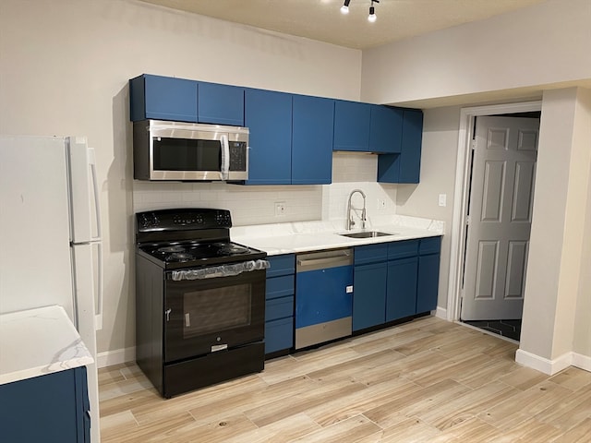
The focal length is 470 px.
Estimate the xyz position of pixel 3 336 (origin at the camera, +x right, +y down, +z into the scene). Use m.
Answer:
(-1.09, 0.43, 1.75)

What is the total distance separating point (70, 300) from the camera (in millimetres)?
2088

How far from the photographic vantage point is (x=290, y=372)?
3443mm

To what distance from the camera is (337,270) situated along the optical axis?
385 centimetres

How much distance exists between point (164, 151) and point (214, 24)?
1210mm

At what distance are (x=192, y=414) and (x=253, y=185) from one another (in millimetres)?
1698

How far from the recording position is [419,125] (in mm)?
4730

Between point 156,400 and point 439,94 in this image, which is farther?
point 439,94

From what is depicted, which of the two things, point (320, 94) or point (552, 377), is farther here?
point (320, 94)

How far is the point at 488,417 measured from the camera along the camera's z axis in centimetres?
291

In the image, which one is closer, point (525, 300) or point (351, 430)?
point (351, 430)

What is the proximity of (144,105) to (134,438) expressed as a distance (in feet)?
6.71

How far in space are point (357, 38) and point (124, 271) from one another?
2782 mm

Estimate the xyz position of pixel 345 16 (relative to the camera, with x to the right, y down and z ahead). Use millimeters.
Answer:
(380, -1550, 3521)

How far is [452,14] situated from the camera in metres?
3.43

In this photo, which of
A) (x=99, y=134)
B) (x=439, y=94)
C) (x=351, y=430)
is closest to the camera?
(x=351, y=430)

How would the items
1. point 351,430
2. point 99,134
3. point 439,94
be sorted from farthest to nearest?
point 439,94 > point 99,134 > point 351,430

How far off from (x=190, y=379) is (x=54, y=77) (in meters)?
2.18

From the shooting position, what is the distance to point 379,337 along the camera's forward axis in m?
4.19

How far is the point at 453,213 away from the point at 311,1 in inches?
94.9

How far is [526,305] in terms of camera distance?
363cm

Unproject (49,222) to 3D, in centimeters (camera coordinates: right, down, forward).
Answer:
(-106, 1, 202)

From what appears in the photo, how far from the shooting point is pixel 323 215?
14.7ft
